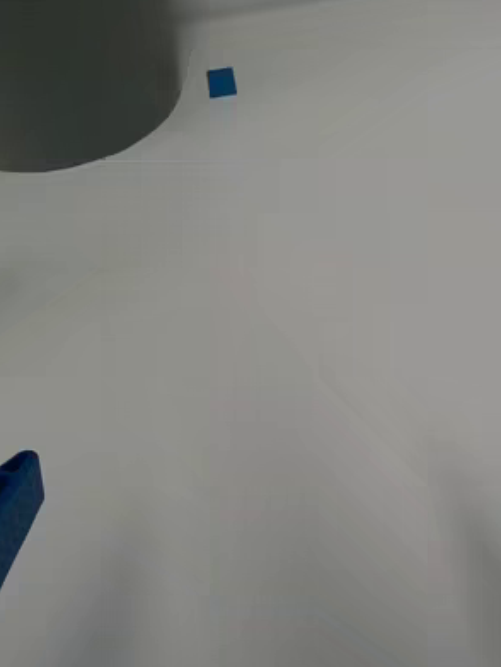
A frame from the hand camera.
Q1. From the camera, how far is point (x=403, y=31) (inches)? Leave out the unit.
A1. 18.5

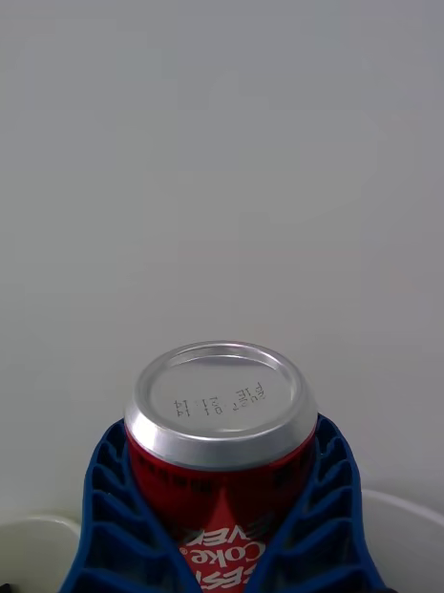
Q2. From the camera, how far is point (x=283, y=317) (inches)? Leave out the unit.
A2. 9.8

